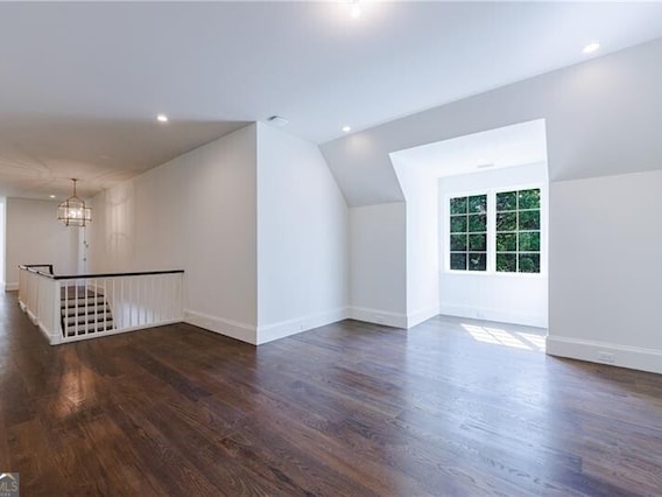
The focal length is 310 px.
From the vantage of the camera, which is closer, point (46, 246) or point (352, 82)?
point (352, 82)

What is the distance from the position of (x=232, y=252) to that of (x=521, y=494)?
12.5 ft

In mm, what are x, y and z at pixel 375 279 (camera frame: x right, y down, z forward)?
(760, 530, 5335)

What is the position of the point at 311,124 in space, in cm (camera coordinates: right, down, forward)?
(-27, -169, 418)

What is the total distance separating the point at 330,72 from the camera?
2.91 metres

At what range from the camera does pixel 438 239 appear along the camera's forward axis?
602 cm

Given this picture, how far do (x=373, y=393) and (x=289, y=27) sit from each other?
9.94 ft

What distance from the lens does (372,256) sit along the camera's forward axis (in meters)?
5.40

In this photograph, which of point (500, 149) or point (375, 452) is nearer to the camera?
point (375, 452)

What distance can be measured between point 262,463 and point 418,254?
4195mm

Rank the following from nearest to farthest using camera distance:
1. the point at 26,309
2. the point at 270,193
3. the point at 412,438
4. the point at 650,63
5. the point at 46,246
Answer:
the point at 412,438, the point at 650,63, the point at 270,193, the point at 26,309, the point at 46,246

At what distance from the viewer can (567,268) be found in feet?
12.2

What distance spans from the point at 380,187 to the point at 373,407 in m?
3.44

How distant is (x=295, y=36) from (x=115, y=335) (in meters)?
4.52

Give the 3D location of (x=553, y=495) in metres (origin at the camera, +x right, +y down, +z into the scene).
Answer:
(1.14, 1.27, 1.63)

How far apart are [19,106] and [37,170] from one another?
3690mm

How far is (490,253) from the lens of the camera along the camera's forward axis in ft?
18.3

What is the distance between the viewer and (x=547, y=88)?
10.2ft

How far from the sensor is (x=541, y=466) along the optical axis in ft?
6.06

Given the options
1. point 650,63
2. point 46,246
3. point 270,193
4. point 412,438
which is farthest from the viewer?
point 46,246

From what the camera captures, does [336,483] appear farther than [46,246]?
No

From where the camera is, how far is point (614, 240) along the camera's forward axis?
11.3ft

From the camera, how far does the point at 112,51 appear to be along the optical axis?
2.47m
